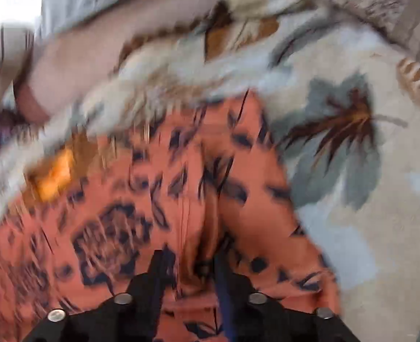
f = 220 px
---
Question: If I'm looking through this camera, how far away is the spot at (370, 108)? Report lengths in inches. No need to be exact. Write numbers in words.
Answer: six inches

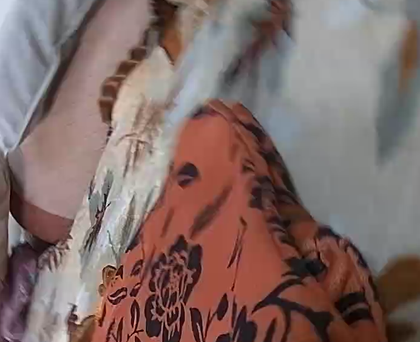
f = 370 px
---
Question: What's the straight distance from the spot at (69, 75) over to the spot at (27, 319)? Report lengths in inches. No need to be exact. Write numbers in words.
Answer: twenty-one inches

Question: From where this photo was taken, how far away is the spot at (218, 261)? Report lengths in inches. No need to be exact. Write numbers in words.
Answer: eight inches

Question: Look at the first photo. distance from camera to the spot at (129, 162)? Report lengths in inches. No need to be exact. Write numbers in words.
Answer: seven inches

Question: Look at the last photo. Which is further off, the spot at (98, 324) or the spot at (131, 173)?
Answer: the spot at (131, 173)

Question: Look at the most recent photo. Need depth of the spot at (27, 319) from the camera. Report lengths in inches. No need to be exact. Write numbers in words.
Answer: twenty-eight inches

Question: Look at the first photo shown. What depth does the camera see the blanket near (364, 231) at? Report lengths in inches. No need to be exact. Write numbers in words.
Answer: four inches

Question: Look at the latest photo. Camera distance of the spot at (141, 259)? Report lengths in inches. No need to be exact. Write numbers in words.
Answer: twelve inches

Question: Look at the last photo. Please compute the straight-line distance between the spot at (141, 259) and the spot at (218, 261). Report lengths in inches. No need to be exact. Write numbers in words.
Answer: five inches

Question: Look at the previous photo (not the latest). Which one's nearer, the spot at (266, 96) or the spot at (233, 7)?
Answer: the spot at (266, 96)

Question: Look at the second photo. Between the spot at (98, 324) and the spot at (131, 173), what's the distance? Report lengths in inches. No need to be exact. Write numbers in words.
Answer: eight inches

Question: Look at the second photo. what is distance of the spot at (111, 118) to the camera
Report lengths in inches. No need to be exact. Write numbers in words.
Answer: twenty-six inches

